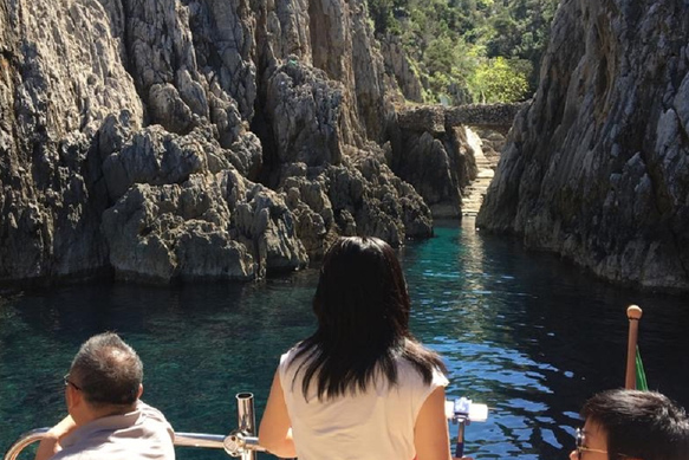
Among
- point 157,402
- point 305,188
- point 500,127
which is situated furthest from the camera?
point 500,127

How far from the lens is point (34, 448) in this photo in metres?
13.8

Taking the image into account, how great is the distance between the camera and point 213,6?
137 ft

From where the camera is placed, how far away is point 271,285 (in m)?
29.5

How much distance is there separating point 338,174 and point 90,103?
13425mm

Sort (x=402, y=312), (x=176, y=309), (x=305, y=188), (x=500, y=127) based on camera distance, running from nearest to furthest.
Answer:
(x=402, y=312) → (x=176, y=309) → (x=305, y=188) → (x=500, y=127)

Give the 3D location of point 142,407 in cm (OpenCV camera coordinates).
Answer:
(-112, 98, 433)

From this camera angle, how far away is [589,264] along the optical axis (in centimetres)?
3290

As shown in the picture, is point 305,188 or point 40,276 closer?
point 40,276

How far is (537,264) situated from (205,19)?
21.3 meters

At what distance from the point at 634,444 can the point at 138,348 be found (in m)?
18.4

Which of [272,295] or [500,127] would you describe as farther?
[500,127]

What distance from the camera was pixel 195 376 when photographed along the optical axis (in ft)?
58.4

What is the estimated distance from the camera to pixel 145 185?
30833mm

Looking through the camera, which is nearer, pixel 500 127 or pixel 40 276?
pixel 40 276

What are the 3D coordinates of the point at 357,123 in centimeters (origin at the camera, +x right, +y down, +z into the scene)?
(89, -733, 5381)

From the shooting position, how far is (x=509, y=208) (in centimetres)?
4914

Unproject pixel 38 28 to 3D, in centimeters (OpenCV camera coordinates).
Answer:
(-1228, -806, 3118)

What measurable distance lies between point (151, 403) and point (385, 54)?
59.6 meters

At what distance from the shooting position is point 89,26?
35.1 metres

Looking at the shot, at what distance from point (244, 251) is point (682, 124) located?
1700cm

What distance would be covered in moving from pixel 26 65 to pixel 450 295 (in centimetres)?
1817

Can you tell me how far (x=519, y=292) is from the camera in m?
28.6
